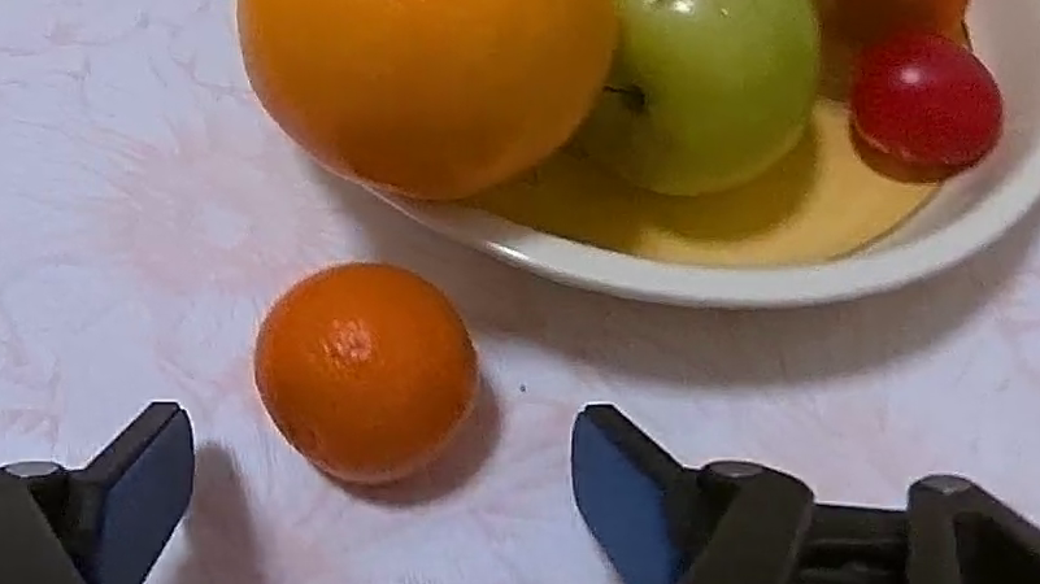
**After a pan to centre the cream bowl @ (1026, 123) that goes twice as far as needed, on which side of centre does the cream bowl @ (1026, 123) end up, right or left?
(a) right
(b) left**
(b)

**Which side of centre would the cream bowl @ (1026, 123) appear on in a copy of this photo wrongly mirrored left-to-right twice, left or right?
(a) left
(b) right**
(b)

